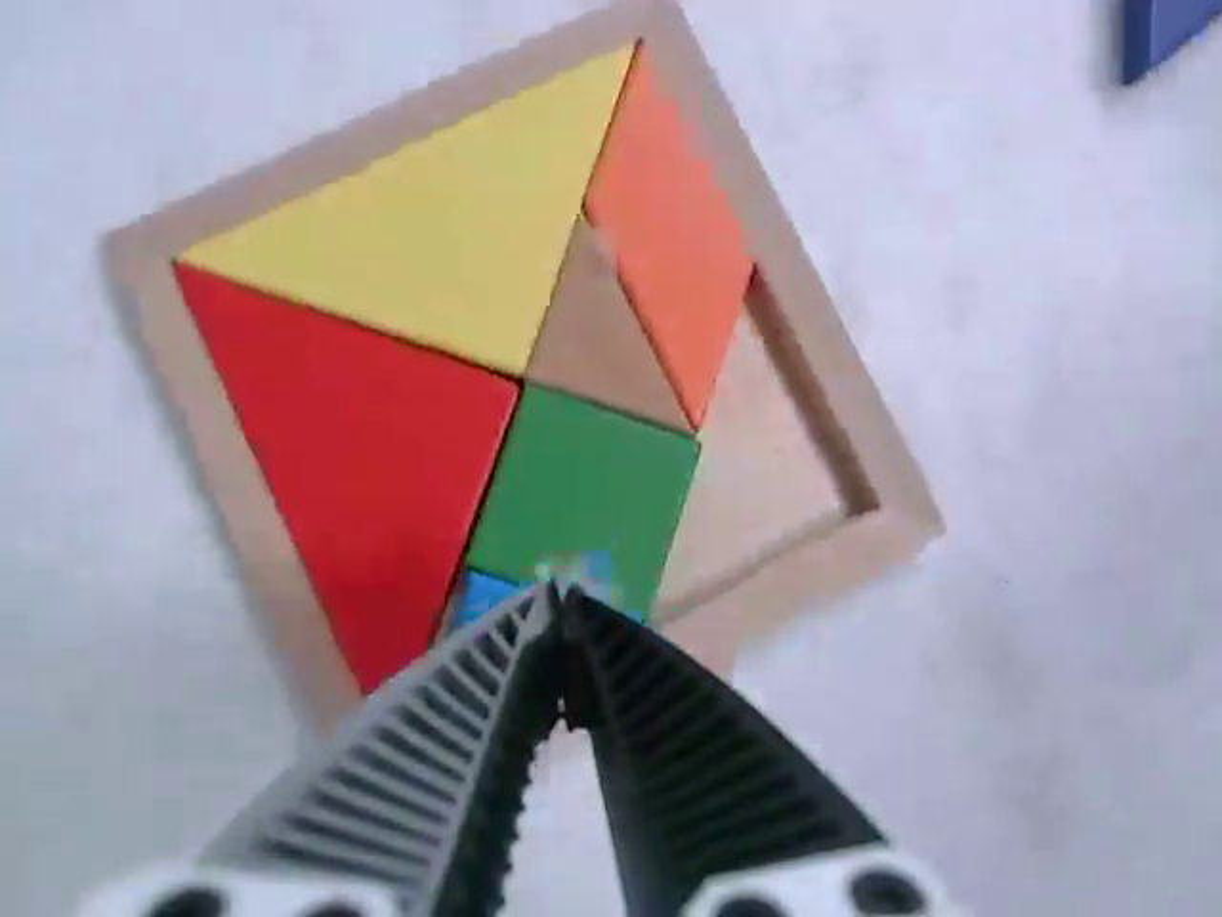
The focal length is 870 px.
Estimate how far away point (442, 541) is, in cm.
15.3
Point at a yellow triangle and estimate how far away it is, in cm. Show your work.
Pixel: (430, 232)
Endpoints: (400, 147), (505, 370)
Size in the image = √((505 − 400)² + (370 − 147)²) = 246 px
Real size ≈ 4.5 cm
Distance = focal length × real size ÷ size in the image = 870 × 4.5 ÷ 246 = 15.9 cm
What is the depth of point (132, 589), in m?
0.160
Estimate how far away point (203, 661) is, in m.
0.159
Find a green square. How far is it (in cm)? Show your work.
Pixel: (583, 490)
Endpoints: (496, 474), (675, 533)
Size in the image = √((675 − 496)² + (533 − 474)²) = 188 px
Real size ≈ 3.4 cm
Distance = focal length × real size ÷ size in the image = 870 × 3.4 ÷ 188 = 15.7 cm
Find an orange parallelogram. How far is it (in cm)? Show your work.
Pixel: (669, 220)
Endpoints: (615, 263), (731, 205)
Size in the image = √((731 − 615)² + (263 − 205)²) = 130 px
Real size ≈ 2.5 cm
Distance = focal length × real size ÷ size in the image = 870 × 2.5 ÷ 130 = 16.7 cm
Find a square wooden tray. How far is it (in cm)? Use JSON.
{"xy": [898, 516], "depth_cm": 15.9}
